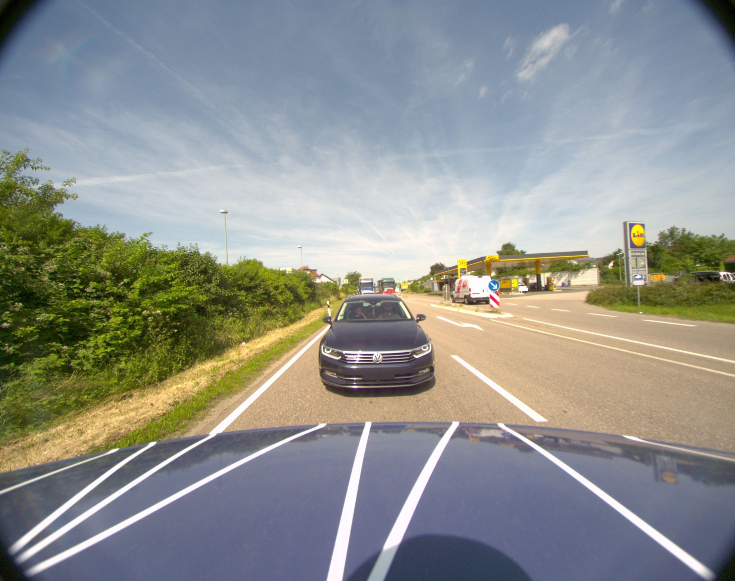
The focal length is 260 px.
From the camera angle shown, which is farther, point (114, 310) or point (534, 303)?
point (534, 303)

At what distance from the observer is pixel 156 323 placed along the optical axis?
21.8 feet

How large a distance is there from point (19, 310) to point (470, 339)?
1091cm

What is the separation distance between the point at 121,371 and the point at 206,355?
279 centimetres

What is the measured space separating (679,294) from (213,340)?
22.1m

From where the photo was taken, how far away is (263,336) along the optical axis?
11760 millimetres

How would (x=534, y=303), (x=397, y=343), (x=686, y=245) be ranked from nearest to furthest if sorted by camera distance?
(x=397, y=343) < (x=534, y=303) < (x=686, y=245)

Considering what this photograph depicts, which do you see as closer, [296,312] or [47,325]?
[47,325]

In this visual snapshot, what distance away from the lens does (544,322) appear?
1129cm

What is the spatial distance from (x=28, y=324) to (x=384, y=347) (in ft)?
23.1

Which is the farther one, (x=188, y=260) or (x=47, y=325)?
(x=188, y=260)

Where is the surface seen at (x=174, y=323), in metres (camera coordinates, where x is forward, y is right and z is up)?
(7.73, -5.81, -0.89)

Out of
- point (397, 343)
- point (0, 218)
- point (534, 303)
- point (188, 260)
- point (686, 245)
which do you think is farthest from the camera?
point (686, 245)

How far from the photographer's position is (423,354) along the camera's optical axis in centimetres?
378

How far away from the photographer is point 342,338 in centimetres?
425

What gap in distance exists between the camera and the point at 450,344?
775 cm

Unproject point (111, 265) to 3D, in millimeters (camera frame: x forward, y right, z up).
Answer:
(6869, -6846, 728)

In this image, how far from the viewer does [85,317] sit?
6.10m

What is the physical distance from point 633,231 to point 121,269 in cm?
2934

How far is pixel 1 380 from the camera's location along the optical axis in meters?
4.52

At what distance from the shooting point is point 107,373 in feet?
19.0

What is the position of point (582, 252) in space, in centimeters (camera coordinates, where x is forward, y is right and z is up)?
(3954, 3267, 630)

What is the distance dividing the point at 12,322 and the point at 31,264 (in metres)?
1.89
